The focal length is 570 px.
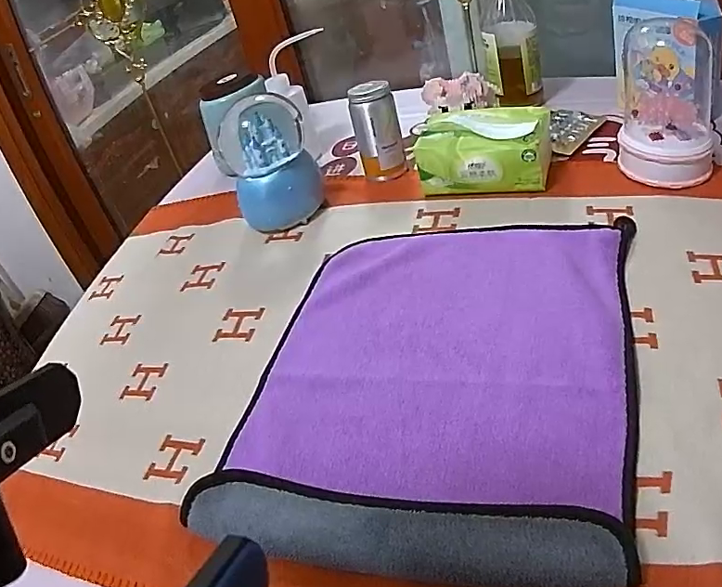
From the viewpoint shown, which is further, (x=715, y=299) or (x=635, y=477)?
(x=715, y=299)

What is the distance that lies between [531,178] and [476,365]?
0.24 metres

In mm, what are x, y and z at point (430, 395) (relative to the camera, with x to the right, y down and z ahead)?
(49, 73, 400)

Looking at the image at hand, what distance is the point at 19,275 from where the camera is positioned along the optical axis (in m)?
1.60

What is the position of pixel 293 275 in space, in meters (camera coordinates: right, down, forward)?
(-0.069, -0.019, 0.575)

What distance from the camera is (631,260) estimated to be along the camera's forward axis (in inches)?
17.82

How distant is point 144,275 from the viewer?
2.265ft

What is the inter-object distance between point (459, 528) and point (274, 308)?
300 mm

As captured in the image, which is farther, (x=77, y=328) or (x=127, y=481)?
(x=77, y=328)

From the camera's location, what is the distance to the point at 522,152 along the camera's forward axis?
53.7cm

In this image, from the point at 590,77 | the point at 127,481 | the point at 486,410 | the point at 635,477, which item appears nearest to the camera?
the point at 635,477

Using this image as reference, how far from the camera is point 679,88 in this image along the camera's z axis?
1.520ft

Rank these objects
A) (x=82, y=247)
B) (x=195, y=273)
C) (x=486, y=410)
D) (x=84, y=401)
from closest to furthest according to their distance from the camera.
(x=486, y=410)
(x=84, y=401)
(x=195, y=273)
(x=82, y=247)

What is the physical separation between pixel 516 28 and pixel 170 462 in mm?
642

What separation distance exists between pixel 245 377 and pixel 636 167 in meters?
0.43

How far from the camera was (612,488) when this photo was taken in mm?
301

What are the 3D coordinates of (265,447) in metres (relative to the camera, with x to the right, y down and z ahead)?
(-0.074, 0.111, 0.410)

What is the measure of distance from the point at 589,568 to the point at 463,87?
1.884 feet

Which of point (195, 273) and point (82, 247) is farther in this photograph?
point (82, 247)

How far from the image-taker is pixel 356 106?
63.0cm

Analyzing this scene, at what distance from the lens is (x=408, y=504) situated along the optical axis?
33.5 cm

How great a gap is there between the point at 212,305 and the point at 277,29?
578mm

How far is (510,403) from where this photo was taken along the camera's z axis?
0.37 m
